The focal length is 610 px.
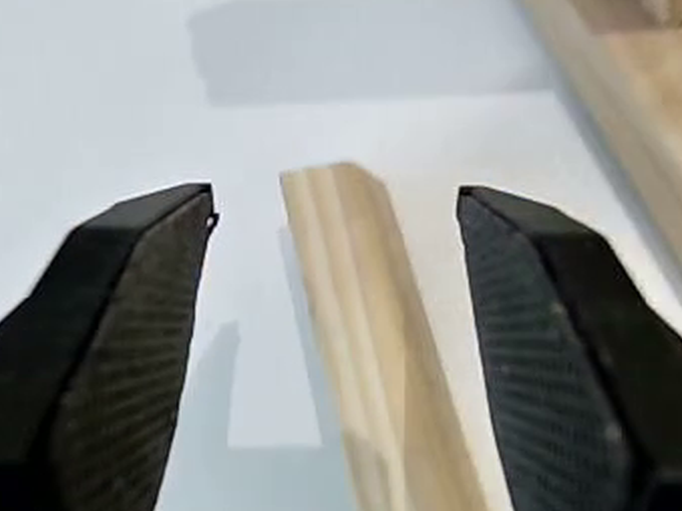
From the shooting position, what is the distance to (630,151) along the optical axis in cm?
15.0

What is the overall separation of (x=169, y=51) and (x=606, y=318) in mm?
185

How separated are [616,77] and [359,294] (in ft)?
0.269

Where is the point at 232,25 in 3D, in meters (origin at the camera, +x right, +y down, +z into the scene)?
(-0.038, -0.080, 0.204)

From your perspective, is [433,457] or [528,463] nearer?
[528,463]

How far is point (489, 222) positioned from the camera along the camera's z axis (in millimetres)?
85

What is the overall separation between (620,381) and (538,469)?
19mm

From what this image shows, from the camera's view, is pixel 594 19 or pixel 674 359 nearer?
pixel 674 359

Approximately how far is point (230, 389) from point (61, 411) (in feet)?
0.351

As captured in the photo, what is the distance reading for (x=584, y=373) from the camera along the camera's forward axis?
0.060 m

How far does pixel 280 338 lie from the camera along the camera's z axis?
164 millimetres

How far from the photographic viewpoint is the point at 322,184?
15.9 centimetres

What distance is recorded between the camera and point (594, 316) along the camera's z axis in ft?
0.208

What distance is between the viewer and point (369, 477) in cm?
13.1

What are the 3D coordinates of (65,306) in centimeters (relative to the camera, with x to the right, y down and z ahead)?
(-2.9, 0.5, 6.6)

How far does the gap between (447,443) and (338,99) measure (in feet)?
0.340

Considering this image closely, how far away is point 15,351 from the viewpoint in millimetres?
62

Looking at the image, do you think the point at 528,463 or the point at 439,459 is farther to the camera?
the point at 439,459

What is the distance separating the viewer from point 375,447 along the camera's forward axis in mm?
133

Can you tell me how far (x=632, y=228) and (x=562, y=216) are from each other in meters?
0.088

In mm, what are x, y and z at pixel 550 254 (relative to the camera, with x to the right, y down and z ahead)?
(24, 0, 71)
